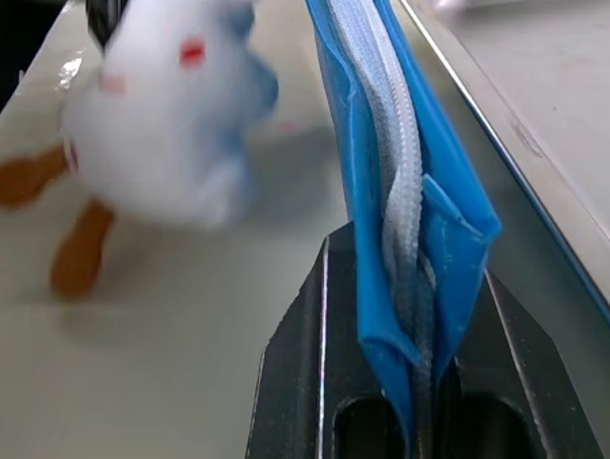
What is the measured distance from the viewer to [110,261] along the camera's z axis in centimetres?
18.3

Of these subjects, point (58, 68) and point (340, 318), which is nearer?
point (340, 318)

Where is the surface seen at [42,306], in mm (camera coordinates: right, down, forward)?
(-83, 24, 175)

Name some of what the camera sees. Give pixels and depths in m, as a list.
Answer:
- metal tray [607,93]: 0.210 m

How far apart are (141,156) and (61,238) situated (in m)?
0.069

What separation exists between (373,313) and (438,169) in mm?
23

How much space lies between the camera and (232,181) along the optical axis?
0.498 ft

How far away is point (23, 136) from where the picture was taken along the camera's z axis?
25.0 cm

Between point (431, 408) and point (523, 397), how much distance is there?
0.037 feet

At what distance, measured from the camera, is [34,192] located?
0.214 metres

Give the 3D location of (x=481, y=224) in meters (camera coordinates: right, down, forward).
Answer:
(0.022, -0.001, 0.065)

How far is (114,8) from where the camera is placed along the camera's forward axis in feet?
0.594

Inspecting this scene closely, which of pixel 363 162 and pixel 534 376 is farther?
pixel 363 162

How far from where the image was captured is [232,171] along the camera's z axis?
0.152m

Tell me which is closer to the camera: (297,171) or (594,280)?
(594,280)

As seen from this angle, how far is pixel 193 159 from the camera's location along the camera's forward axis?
14.5 centimetres

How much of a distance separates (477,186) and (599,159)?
14.3 centimetres

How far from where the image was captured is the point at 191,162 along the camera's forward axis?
14.5cm
